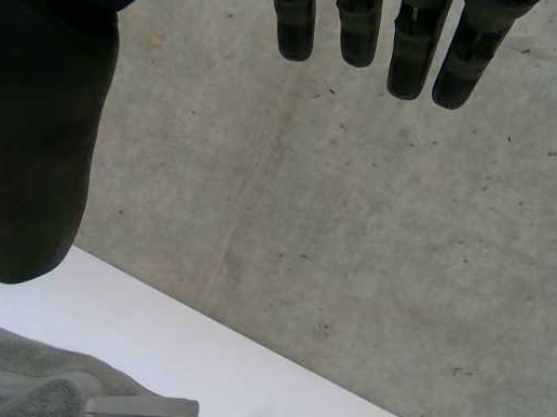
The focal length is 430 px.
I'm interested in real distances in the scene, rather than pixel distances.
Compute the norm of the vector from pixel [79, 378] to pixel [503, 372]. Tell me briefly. Roughly 56.3 centimetres in a straight line.
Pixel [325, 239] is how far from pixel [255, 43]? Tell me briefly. Best guess: 34.1 centimetres.
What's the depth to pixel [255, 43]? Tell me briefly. Close to 70.1 centimetres.
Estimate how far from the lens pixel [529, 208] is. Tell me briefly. About 59.5 centimetres.
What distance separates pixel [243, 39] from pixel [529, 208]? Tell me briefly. That's roughly 50.9 centimetres.
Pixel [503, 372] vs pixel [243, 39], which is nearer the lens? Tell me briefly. I'd say pixel [503, 372].
